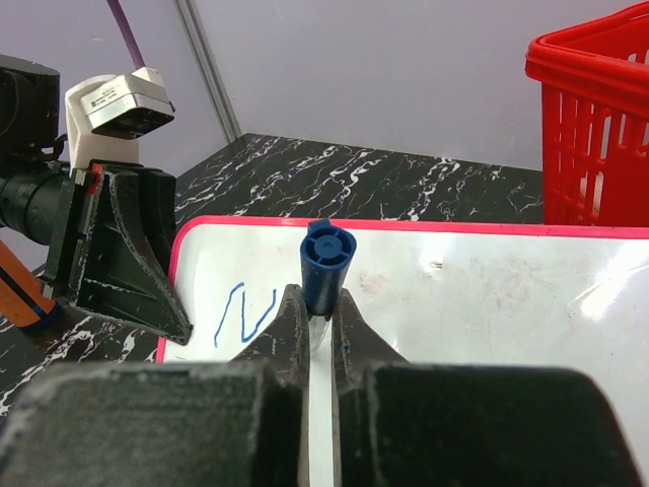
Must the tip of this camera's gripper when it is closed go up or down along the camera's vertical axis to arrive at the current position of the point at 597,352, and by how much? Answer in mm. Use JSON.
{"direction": "down", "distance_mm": 27}

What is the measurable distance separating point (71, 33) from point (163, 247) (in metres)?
0.594

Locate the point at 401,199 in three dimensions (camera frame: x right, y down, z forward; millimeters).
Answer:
(110, -74, 605)

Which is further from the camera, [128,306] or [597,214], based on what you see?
[597,214]

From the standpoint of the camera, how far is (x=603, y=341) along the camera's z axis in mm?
175

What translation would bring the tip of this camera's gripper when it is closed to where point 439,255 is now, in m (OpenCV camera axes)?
(0.064, -0.015, 0.072)

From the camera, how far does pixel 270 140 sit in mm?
884

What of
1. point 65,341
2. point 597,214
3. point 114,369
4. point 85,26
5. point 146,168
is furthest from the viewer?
point 85,26

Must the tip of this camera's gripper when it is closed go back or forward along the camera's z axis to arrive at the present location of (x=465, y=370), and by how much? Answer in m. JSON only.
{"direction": "back", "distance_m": 0.115}

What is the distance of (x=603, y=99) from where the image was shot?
26.0cm

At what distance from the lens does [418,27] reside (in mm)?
569

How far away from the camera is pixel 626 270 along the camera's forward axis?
179 millimetres

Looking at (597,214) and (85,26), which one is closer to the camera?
(597,214)

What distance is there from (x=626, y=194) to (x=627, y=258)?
133mm

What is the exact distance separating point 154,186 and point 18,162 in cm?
9.4

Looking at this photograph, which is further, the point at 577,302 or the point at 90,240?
the point at 90,240

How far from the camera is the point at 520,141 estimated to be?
23.05 inches

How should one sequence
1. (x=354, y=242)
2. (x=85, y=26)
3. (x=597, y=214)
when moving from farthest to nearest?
(x=85, y=26), (x=597, y=214), (x=354, y=242)

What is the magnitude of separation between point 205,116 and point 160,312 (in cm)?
73.0

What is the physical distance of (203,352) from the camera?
26.4 centimetres

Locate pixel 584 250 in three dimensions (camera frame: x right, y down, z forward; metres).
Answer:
(0.125, 0.001, 0.192)

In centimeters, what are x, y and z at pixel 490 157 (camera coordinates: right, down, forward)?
(25.8, -14.3, 63.0)

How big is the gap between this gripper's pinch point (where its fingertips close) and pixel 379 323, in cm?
8.2

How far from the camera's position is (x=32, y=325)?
0.535m

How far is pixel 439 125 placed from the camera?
647mm

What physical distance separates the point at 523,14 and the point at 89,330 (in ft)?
2.239

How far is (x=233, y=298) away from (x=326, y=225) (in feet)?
0.611
